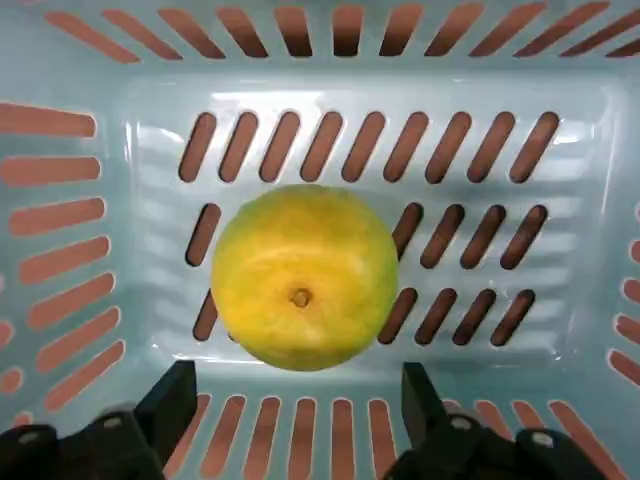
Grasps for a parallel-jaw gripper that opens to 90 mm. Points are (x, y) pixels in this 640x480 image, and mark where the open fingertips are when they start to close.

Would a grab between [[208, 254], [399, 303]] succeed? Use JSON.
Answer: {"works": true}

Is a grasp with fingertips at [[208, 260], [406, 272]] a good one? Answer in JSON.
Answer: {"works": true}

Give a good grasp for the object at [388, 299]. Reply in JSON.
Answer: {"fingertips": [[210, 245], [402, 294]]}

